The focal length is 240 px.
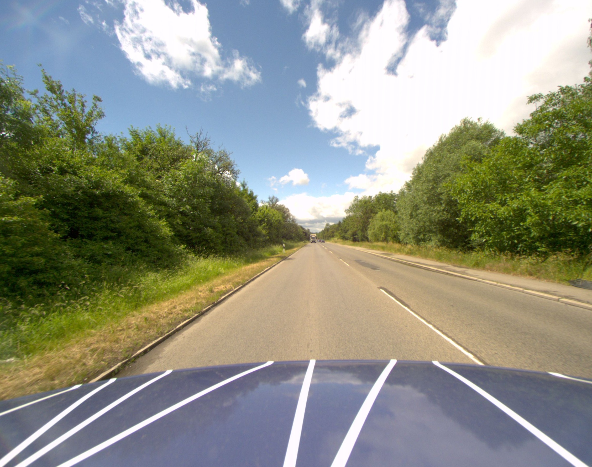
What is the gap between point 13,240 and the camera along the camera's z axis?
17.9ft

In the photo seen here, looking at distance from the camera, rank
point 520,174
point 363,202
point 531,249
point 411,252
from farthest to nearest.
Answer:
1. point 363,202
2. point 411,252
3. point 520,174
4. point 531,249

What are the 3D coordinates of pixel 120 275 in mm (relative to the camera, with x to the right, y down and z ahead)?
(-5522, 1336, 8006)

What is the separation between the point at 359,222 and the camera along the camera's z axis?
192 feet

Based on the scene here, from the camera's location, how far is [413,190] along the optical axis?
21774 mm

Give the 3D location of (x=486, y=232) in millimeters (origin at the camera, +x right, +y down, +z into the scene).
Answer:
(9528, -40, 11198)

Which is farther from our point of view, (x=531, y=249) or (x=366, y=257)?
(x=366, y=257)

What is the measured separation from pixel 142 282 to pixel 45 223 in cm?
312

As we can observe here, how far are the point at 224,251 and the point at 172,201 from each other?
4.91 m

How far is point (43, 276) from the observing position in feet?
19.9

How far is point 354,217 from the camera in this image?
63376mm

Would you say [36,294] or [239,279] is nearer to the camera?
[36,294]

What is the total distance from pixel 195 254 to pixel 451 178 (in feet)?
59.0

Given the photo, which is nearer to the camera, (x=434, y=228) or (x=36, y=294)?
(x=36, y=294)

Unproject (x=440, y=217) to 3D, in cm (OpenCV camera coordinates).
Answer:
(1083, -116, 1700)

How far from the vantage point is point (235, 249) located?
19.1m

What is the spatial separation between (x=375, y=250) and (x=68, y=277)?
28027 millimetres

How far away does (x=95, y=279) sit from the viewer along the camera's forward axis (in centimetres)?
723

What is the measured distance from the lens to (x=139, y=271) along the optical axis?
31.6ft

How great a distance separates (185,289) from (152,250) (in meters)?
3.77

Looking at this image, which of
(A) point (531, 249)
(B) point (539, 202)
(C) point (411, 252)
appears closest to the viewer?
(B) point (539, 202)

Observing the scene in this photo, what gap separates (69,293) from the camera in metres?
6.35

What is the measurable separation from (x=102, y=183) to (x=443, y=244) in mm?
20822
